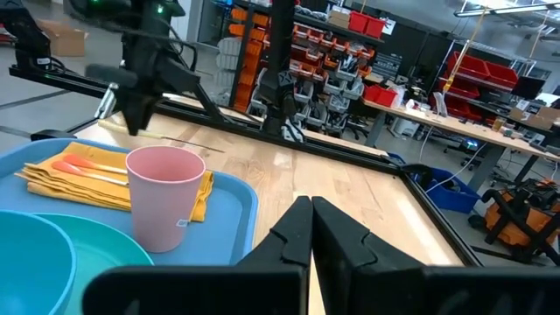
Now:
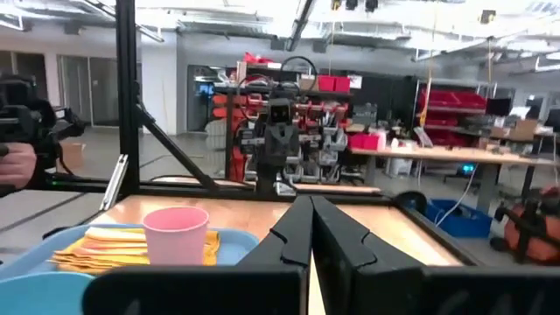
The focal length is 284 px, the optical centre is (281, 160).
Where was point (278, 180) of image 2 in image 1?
[286, 124]
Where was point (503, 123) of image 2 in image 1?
[525, 107]
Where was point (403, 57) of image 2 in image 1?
[447, 8]
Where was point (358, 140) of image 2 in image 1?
[373, 92]
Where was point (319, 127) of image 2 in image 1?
[338, 69]
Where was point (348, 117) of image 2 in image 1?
[370, 65]
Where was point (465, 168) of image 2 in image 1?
[469, 142]
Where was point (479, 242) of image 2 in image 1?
[460, 216]
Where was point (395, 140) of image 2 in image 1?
[411, 101]
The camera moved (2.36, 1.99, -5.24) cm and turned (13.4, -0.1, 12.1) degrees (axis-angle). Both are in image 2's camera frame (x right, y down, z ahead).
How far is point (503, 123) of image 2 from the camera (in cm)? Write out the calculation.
Match in image 1: (525, 107)
Lens distortion: small
Without the rotation = (525, 107) rotated by (-13.4, 0.1, -12.1) degrees = (508, 125)
Disparity in x = 508 - 503 = 5 px, too small to triangulate
Depth by eye ≈ 352.2 cm
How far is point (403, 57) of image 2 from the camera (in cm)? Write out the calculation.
Match in image 1: (447, 8)
Lens distortion: small
Without the rotation = (447, 8) rotated by (-13.4, 0.1, -12.1) degrees = (406, 57)
Disparity in x = 406 - 403 = 3 px, too small to triangulate
Depth by eye ≈ 464.5 cm
